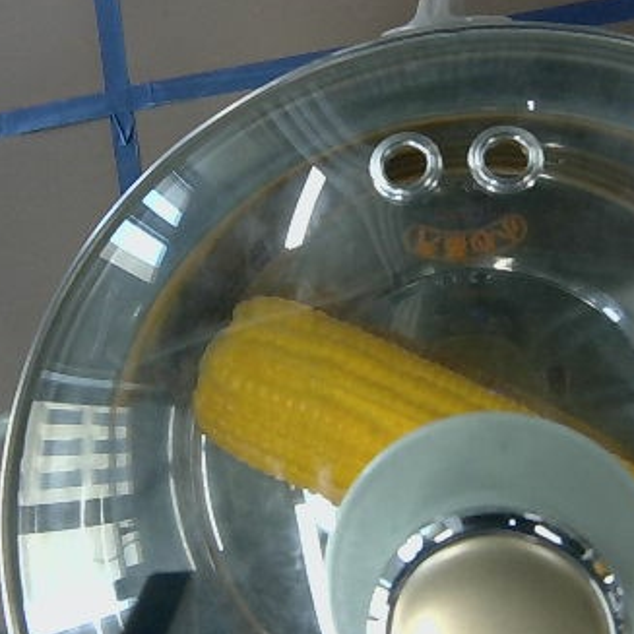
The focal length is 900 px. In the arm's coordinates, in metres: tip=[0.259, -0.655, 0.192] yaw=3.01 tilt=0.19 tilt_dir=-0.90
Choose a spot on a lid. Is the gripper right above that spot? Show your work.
Lid: at (400, 303)
Going straight down, the gripper lands at: (413, 600)
Error right in the image ~ -0.011 m
Error up in the image ~ 0.053 m
Image right, in the arm's axes = (cos(yaw), sin(yaw)) = (cos(3.01), sin(3.01)) = (-0.991, 0.131)
Image up, in the arm's axes = (-sin(yaw), cos(yaw)) = (-0.131, -0.991)
Move = error right * image right + error up * image up = -0.011 * (-0.991, 0.131) + 0.053 * (-0.131, -0.991) = (0.004, -0.054) m
New position = tip + move = (0.259, -0.655) + (0.004, -0.054) = (0.263, -0.709) m
Distance to move = sqrt(0.004**2 + (-0.054)**2) = 0.054 m
Lined up (within 0.02 m)? 0.054 >= 0.02, so no
